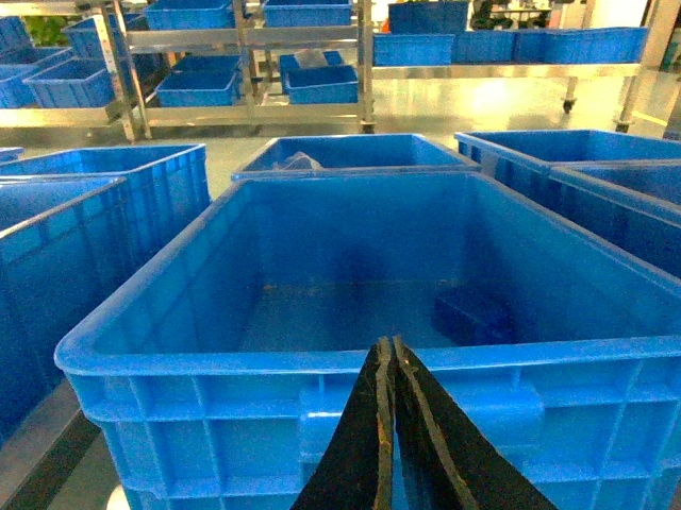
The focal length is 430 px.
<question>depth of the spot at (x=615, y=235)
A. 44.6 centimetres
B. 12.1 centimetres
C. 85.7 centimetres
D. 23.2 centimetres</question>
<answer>A.</answer>
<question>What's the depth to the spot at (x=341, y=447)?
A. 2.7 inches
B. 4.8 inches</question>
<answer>A.</answer>
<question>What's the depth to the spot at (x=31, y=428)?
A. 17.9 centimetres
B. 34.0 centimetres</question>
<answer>B.</answer>
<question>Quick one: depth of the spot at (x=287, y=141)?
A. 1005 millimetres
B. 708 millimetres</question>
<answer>A.</answer>
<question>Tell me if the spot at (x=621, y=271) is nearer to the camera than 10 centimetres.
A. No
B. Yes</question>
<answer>A.</answer>
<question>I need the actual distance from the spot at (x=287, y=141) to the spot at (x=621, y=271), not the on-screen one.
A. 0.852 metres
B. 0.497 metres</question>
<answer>A.</answer>
